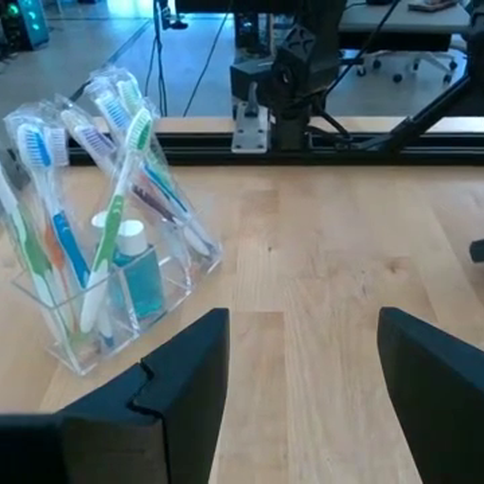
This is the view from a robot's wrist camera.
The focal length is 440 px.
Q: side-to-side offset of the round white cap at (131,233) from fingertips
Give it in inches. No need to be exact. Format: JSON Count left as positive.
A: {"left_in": 4}
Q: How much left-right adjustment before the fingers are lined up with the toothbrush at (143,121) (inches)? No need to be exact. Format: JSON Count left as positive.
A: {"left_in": 4}
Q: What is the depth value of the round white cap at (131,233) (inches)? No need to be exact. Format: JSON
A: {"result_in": 13}
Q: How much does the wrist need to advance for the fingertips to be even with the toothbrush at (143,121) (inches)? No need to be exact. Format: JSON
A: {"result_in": 9}
